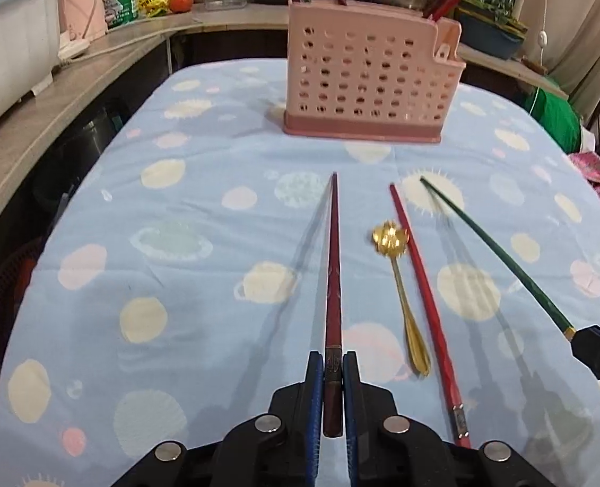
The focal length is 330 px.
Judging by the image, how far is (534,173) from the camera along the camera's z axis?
0.34 m

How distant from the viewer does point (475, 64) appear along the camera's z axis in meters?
0.73

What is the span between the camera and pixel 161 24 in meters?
0.54

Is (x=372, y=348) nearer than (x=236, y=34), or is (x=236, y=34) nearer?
(x=372, y=348)

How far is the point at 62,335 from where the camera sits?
0.592 feet

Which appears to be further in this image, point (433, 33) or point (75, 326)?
point (433, 33)

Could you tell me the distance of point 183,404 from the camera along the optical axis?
0.16 metres

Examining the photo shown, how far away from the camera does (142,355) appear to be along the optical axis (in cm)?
17.8

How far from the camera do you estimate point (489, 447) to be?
5.4 cm

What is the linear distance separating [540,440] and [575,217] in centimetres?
28.2

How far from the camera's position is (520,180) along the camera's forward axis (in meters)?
0.32

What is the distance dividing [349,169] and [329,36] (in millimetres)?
131

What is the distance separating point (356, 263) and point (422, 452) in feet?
0.58

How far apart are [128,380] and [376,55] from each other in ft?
1.08

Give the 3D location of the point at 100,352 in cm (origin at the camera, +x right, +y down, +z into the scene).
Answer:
(-13.3, 6.6, 17.7)

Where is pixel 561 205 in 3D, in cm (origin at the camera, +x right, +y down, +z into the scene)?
(30.8, -5.4, 29.7)

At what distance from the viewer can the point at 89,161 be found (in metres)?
0.52

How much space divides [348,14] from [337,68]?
0.06 metres

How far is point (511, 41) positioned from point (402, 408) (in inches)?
39.35

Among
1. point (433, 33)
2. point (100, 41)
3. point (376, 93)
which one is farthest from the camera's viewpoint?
point (100, 41)

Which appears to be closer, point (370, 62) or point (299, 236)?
point (299, 236)

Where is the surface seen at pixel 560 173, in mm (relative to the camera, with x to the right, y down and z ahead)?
(367, -114, 351)

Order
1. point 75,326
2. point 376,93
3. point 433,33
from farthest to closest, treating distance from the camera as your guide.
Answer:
1. point 376,93
2. point 433,33
3. point 75,326
